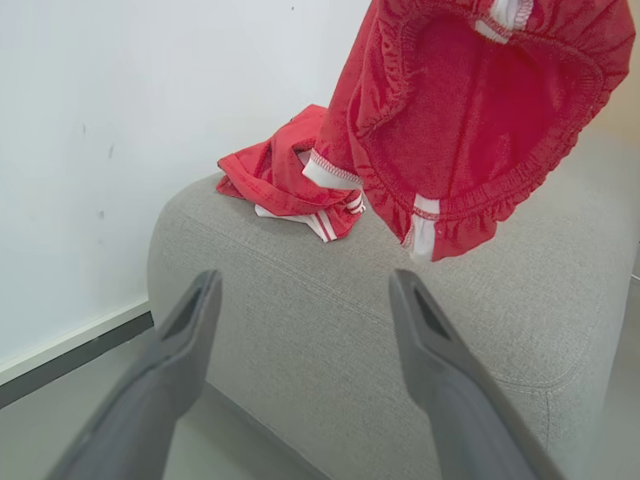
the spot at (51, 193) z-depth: 56.6 cm
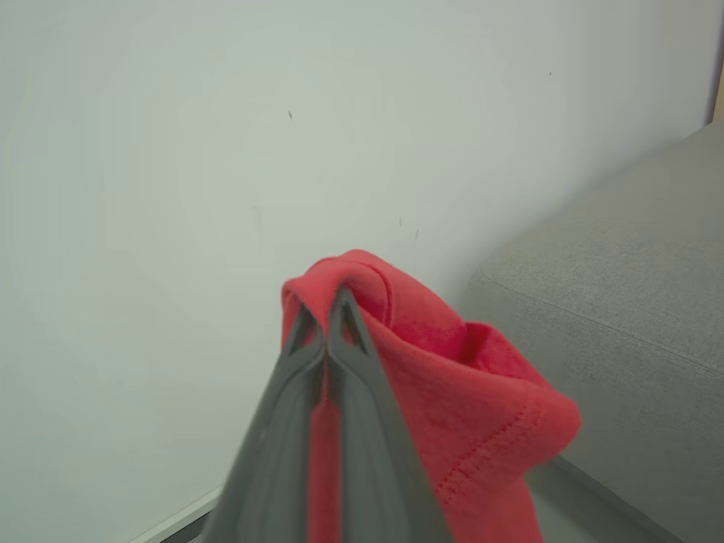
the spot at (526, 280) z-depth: 52.5 cm
